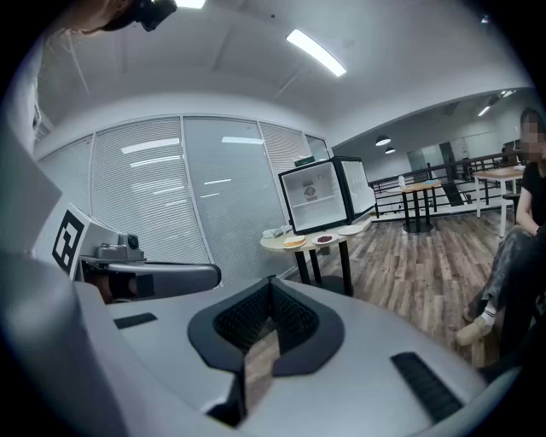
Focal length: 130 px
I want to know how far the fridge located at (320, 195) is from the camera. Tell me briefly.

That's 3.5 feet.

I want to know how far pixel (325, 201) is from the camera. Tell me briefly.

That's 3.5 feet.

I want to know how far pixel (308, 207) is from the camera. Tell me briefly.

That's 3.6 feet.

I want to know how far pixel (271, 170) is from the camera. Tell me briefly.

That's 6.0 feet.

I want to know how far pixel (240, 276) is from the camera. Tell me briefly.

That's 4.6 feet.

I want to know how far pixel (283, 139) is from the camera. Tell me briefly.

That's 6.9 feet.

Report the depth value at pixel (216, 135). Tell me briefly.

About 4.6 feet from the camera.

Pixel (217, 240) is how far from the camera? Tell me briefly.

Estimated at 4.3 feet.

